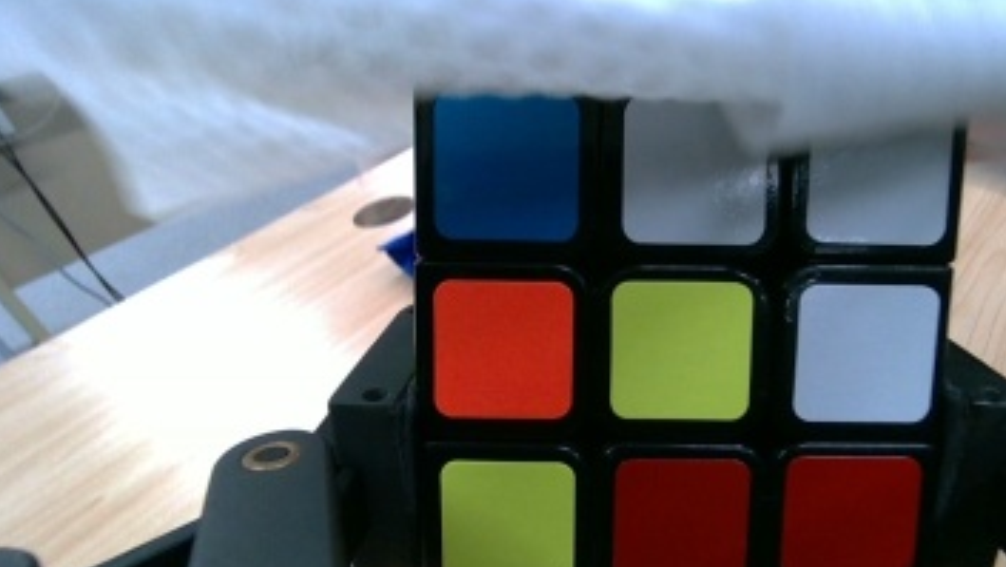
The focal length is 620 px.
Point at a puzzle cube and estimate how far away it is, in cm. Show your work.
Pixel: (685, 346)
Edge pixels: (416, 344), (940, 353)
Size in pixels = √((940 − 416)² + (353 − 344)²) = 524 px
Actual size ≈ 6.3 cm
Depth = focal length × actual size / size in pixels = 620 × 6.3 / 524 = 7.5 cm
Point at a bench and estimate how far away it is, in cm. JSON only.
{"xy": [155, 400], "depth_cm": 32.7}
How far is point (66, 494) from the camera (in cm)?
28.0
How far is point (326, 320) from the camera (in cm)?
36.3
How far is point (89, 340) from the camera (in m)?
0.39
